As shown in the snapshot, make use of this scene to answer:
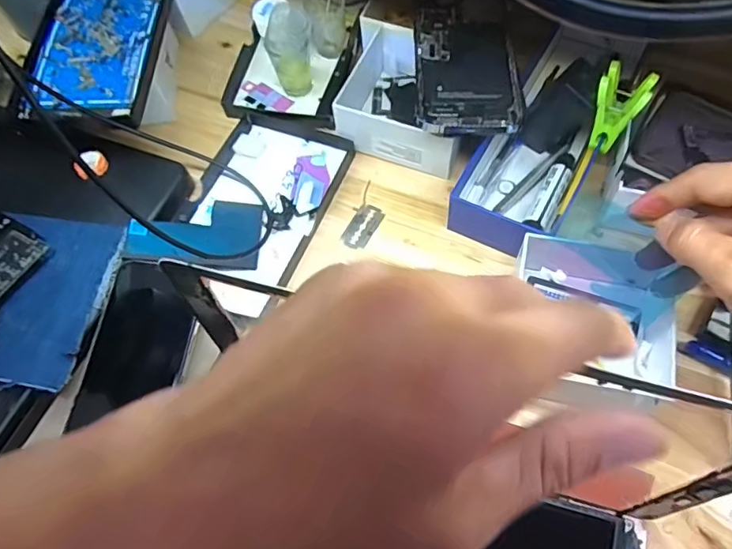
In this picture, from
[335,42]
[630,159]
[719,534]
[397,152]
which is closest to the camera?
[719,534]

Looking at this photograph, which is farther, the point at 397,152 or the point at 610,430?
the point at 397,152

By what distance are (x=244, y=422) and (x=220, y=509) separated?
0.02 meters

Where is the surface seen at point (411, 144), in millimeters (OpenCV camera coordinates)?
(40, -105, 426)

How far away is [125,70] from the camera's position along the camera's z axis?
445 mm

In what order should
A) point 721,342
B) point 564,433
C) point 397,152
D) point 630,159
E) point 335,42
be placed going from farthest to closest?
point 335,42 → point 397,152 → point 630,159 → point 721,342 → point 564,433

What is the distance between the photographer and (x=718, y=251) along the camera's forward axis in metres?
0.23

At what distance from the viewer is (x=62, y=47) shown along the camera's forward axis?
1.496ft

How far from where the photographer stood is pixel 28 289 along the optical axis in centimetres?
38.1

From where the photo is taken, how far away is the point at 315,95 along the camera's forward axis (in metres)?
0.49

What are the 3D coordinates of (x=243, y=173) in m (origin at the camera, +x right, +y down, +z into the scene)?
(-0.100, -0.083, 0.451)

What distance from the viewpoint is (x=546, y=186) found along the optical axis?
1.310 ft

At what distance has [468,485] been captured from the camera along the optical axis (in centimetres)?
11.8

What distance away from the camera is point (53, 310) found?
0.37 meters

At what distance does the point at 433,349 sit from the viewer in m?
0.11

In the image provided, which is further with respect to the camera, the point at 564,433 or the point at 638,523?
the point at 638,523

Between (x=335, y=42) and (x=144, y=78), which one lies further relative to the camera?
(x=335, y=42)

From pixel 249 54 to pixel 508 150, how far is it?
0.26 metres

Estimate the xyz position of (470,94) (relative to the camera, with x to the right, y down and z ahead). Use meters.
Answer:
(0.080, -0.133, 0.390)

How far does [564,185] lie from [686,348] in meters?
0.15

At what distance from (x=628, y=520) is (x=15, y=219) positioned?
1.533 feet

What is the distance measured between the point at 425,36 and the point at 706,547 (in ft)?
1.35

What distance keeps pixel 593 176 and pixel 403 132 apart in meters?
0.16
